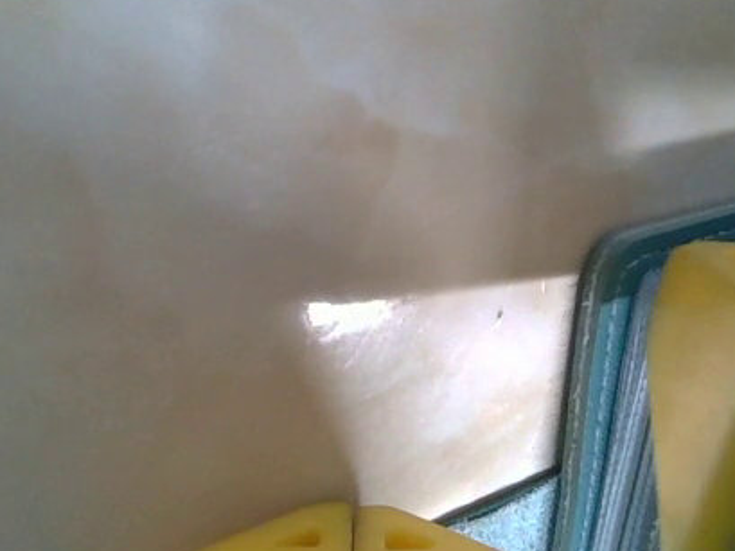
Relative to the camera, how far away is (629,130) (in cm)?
9.0

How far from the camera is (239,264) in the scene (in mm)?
70

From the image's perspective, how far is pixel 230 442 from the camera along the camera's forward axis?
0.256ft

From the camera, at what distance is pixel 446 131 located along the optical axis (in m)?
0.08

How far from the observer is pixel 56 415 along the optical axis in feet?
0.22

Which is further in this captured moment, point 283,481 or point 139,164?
point 283,481

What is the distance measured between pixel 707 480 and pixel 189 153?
0.06 metres

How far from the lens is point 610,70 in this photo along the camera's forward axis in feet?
0.28

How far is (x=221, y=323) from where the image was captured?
7.2 cm

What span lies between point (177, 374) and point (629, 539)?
0.08 metres

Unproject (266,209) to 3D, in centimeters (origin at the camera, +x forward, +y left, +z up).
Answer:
(6.9, 1.0, 0.6)

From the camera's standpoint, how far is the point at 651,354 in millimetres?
90

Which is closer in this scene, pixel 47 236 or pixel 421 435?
pixel 47 236

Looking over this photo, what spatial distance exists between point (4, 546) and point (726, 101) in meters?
0.10

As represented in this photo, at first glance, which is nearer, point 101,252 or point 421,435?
point 101,252

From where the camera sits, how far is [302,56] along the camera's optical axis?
0.212ft

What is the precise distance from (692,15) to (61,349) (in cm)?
8.2

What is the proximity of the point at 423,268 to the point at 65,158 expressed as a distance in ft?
0.13

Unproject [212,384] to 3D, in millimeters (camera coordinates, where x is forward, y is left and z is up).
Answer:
(74, 16, -12)

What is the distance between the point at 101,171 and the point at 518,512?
0.269 feet

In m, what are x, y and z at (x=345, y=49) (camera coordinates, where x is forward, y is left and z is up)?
(0.067, 0.002, 0.021)
